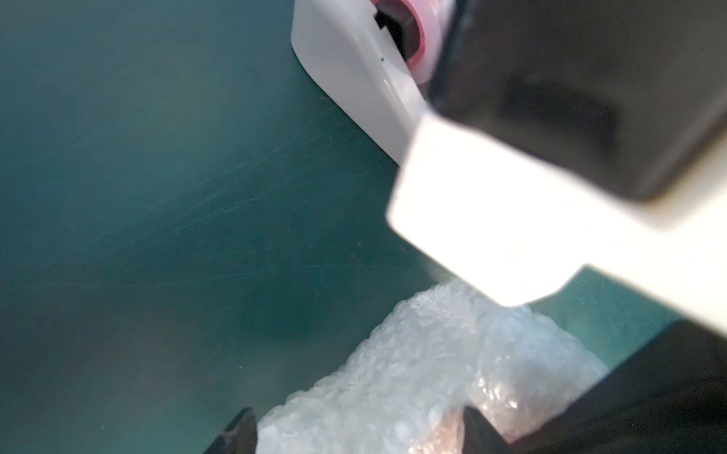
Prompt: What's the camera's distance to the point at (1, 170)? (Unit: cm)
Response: Approx. 13.7 centimeters

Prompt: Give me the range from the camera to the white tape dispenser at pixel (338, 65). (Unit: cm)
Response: Approx. 14.1 centimeters

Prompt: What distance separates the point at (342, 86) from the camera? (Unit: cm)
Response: Approx. 15.0 centimeters

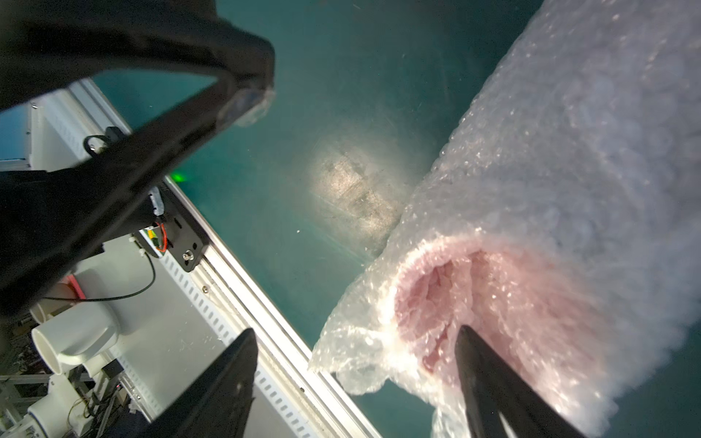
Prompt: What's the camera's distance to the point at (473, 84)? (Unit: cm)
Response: Approx. 15.5 centimeters

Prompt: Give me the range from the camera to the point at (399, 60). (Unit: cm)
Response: Approx. 16.8 centimeters

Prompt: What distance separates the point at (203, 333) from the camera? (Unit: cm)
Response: Approx. 36.2 centimeters

